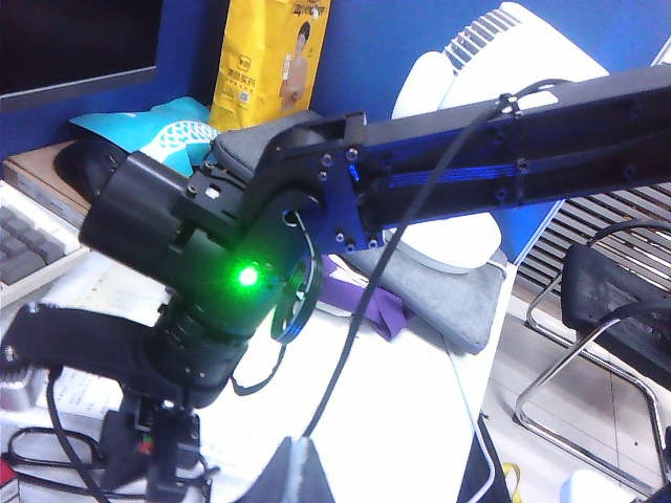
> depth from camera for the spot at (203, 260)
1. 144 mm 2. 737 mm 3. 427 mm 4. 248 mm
4. 248 mm
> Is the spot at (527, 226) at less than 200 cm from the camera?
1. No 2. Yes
2. Yes
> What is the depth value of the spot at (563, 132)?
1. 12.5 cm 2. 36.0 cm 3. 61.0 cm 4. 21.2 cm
4. 21.2 cm
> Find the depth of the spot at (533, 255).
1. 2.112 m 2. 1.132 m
1. 2.112 m
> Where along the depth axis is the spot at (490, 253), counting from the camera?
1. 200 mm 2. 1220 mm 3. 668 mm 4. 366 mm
3. 668 mm
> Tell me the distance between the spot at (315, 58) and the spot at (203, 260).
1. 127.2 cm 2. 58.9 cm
2. 58.9 cm
